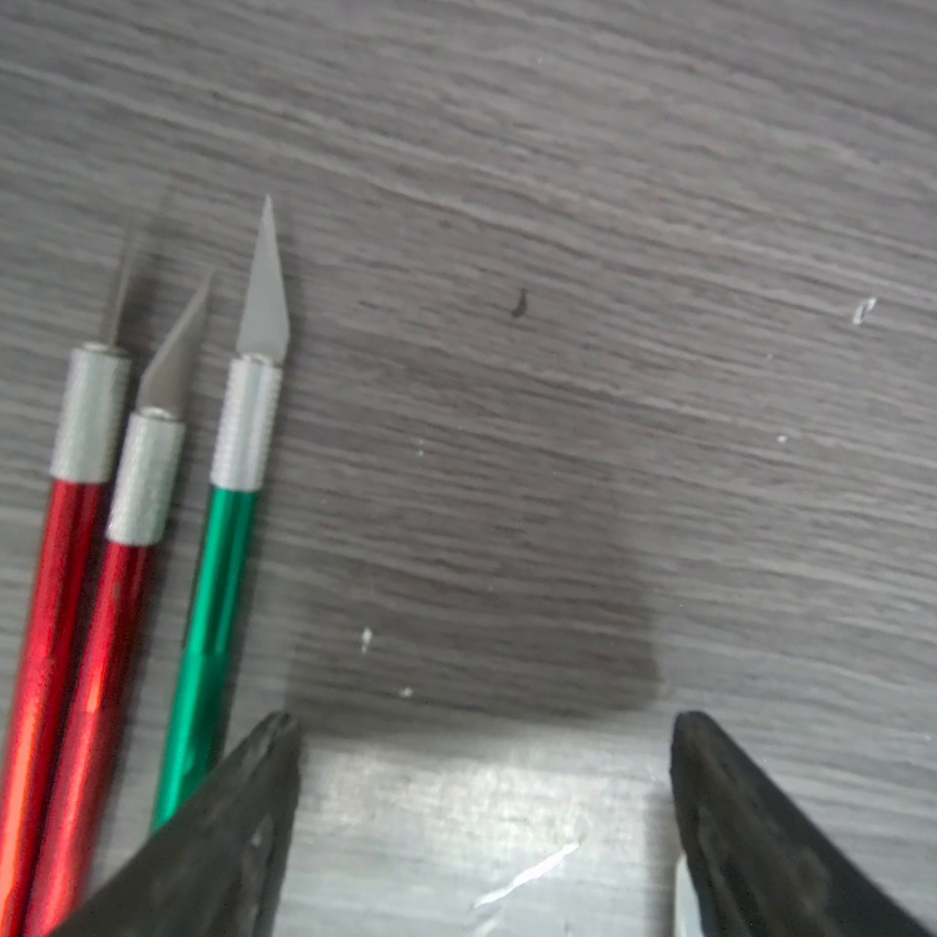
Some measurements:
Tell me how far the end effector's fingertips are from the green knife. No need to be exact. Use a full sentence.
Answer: The gap between the jaw tips and the green knife is about 5cm.
